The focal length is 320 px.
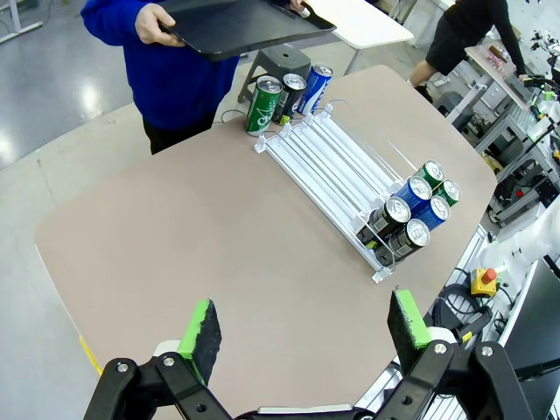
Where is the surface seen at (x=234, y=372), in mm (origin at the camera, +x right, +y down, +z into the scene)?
(-71, 246, 449)

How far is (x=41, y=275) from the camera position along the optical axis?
1.126 meters

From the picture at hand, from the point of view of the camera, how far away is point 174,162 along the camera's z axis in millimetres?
592

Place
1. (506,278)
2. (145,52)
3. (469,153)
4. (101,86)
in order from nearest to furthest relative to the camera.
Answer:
(145,52) < (506,278) < (469,153) < (101,86)

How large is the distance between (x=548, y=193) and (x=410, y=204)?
1.913m

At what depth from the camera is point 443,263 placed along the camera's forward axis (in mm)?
668

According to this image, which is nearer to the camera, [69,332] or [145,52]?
[145,52]

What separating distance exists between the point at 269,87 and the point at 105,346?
53.7 cm

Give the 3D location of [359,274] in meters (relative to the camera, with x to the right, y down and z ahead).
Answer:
(0.154, 0.116, 0.591)

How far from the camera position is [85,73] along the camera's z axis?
68.00 inches

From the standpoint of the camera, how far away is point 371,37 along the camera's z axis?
3.756ft

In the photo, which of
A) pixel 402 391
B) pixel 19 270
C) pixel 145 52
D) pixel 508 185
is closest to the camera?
pixel 402 391

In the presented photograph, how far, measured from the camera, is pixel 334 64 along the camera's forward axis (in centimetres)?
247.1

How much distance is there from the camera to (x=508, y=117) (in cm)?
153.2

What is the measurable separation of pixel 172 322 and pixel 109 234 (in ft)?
0.607

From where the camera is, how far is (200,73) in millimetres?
662

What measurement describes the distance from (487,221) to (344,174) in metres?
2.157

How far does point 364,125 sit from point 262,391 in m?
0.680

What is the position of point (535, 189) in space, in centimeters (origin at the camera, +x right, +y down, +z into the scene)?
(174.2, -16.7, 165.6)

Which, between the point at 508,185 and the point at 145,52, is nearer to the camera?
the point at 145,52

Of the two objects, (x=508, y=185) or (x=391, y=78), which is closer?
(x=391, y=78)

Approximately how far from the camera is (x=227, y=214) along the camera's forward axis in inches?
22.54

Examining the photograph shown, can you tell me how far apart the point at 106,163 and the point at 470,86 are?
347.8 cm
